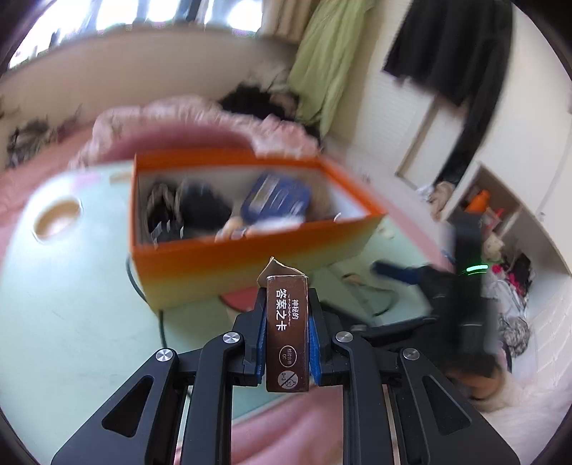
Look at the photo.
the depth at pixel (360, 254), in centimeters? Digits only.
26.6
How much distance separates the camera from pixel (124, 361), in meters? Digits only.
0.105
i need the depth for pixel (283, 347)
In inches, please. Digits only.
3.5
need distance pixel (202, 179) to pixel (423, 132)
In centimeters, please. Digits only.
93.0
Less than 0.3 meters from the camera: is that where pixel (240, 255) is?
yes
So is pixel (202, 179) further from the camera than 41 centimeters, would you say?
no
